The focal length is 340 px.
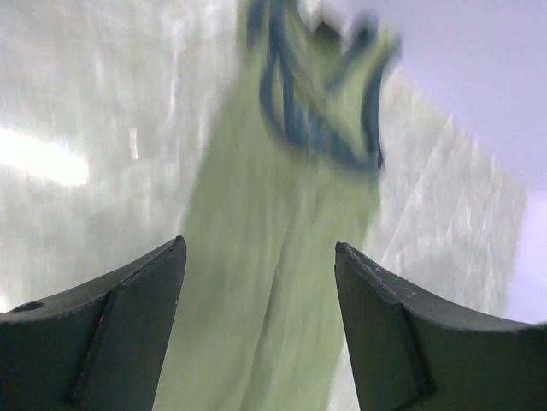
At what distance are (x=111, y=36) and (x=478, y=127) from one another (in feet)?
1.937

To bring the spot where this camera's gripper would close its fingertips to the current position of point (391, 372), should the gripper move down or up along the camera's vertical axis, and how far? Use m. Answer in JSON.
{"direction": "down", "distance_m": 0.021}

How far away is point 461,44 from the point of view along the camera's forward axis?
0.434 m

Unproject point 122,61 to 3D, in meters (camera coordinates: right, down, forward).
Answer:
(-0.137, -0.134, 0.303)

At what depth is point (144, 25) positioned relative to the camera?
312mm

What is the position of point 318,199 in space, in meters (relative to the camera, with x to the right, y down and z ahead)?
(0.059, -0.011, 0.426)

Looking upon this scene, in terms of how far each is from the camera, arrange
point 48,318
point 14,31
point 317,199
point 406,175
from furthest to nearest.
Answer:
point 406,175
point 317,199
point 14,31
point 48,318

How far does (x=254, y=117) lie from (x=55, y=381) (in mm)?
338

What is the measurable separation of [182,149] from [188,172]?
0.078 ft

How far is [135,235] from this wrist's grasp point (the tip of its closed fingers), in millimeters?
207

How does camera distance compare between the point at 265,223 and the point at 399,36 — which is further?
the point at 399,36

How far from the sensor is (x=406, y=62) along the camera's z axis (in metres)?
0.498

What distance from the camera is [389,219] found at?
0.497 m

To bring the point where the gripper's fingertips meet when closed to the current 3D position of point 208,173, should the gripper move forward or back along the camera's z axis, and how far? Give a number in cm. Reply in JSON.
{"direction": "forward", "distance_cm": 20.1}

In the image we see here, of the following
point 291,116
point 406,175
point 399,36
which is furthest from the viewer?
point 406,175

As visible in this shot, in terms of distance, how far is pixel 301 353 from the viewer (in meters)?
0.422

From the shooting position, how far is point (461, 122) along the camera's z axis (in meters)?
0.585

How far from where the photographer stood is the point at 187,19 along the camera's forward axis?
1.089 feet

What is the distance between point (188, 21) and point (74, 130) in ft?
0.508

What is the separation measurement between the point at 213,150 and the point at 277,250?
0.138 m

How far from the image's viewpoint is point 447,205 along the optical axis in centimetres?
57.1

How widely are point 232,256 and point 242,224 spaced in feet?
0.119

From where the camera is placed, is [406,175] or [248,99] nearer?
[248,99]

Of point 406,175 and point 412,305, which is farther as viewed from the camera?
point 406,175

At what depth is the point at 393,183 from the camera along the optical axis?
1.633 feet

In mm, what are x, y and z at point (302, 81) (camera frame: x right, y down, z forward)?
(36, -153, 407)

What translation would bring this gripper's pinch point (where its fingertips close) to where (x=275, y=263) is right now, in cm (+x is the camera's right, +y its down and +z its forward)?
(1.0, 4.8, 24.8)
